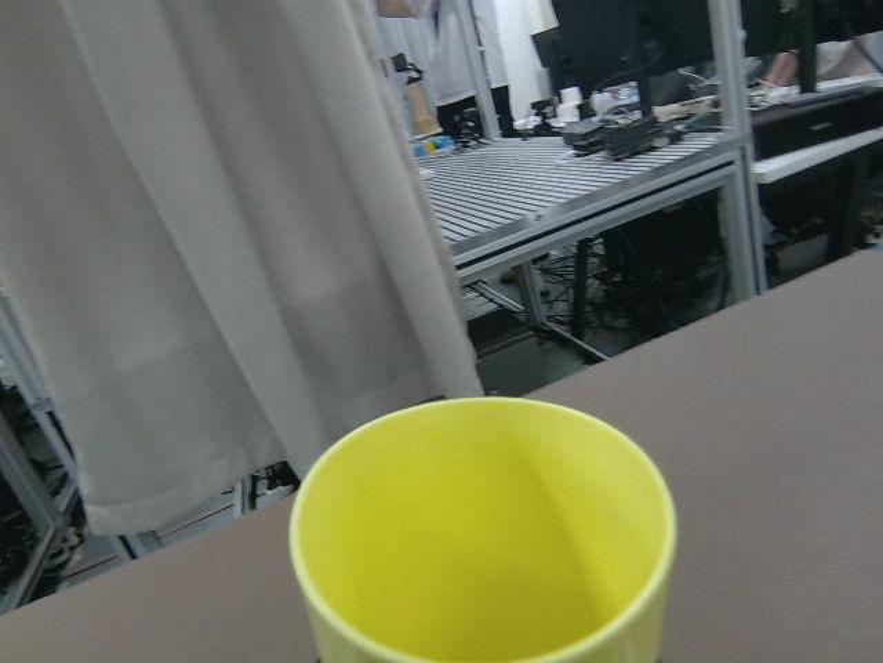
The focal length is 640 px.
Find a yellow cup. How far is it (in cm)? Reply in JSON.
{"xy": [436, 560], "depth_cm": 16.1}
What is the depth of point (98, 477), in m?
0.932
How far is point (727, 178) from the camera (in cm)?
124.7
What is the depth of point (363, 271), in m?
1.006
